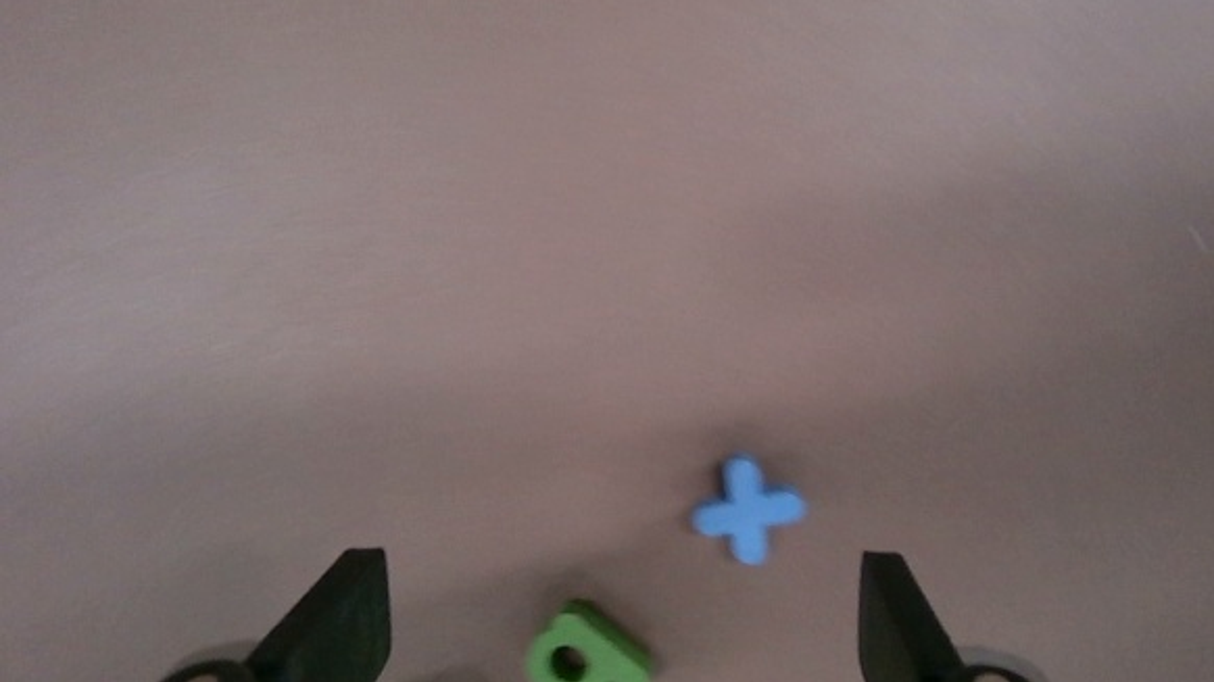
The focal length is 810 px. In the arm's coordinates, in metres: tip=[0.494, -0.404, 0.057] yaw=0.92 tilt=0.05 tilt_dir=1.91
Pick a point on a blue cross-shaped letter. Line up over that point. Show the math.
Blue cross-shaped letter: pixel (754, 507)
Spot straight below the gripper: (632, 500)
Offset right in the picture: about 0.033 m
Offset up in the picture: about -0.001 m
Picture right, in the arm's axes = (cos(yaw), sin(yaw)) = (cos(0.92), sin(0.92)) = (0.606, 0.796)
Picture up, in the arm's axes = (-sin(yaw), cos(yaw)) = (-0.796, 0.606)
Move = offset right * picture right + offset up * picture up = 0.033 * (0.606, 0.796) + (-0.001) * (-0.796, 0.606) = (0.021, 0.026) m
New position = tip + move = (0.494, -0.404) + (0.021, 0.026) = (0.515, -0.378) m
Distance to move = sqrt(0.021^2 + 0.026^2) = 0.033 m
Lined up already (within 0.02 m)? 0.033 >= 0.02, so no
